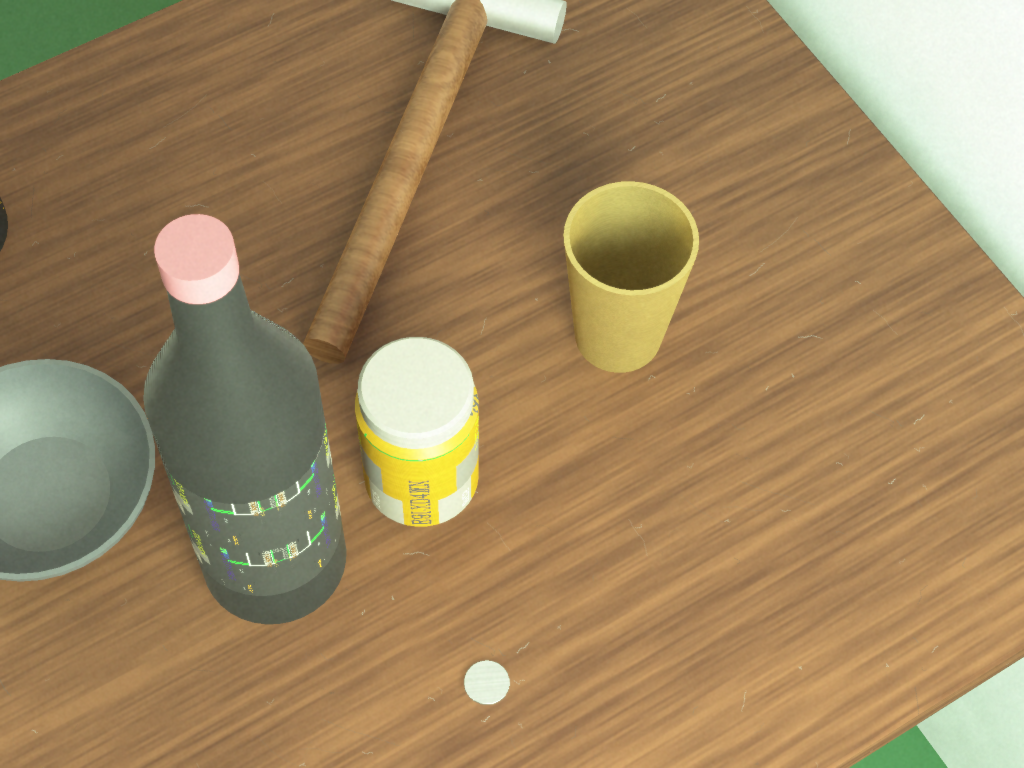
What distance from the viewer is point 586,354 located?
3.265 ft

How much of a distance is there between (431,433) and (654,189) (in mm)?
186

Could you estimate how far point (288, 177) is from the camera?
3.468 feet

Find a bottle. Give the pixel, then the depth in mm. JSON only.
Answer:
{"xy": [242, 436], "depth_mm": 751}

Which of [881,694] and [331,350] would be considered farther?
[331,350]

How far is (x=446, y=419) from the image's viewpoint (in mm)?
862

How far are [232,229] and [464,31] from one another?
18.7cm

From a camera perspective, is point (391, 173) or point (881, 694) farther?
point (391, 173)

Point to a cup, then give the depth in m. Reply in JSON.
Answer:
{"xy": [626, 256], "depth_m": 0.984}

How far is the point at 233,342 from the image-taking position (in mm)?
717

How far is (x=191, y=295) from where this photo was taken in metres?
0.679

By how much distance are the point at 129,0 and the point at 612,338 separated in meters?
1.161

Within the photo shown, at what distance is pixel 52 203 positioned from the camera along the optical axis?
1.046 m

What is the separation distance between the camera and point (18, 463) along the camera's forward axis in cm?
96.1

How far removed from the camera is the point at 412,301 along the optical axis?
3.339 ft

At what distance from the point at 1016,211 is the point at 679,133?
20.5cm

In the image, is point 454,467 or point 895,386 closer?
point 454,467

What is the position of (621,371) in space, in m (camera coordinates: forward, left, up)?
(0.997, -0.061, 0.007)

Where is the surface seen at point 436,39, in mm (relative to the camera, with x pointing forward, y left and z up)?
(1084, 46, 209)
